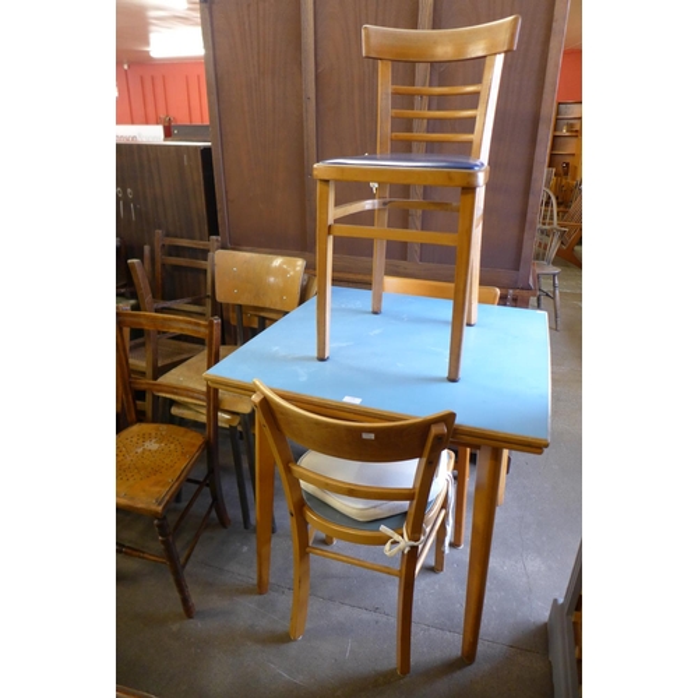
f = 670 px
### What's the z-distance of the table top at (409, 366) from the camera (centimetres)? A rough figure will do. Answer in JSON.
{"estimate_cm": 166}

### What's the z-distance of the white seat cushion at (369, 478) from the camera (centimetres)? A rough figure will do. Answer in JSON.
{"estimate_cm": 159}

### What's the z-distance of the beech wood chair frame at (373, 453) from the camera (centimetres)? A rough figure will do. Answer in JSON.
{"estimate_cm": 130}

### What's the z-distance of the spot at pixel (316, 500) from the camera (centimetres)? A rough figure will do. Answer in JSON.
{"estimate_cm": 162}

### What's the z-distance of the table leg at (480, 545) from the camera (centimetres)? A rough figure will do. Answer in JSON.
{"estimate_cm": 153}

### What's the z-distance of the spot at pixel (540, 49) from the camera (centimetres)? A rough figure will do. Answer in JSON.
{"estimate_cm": 207}

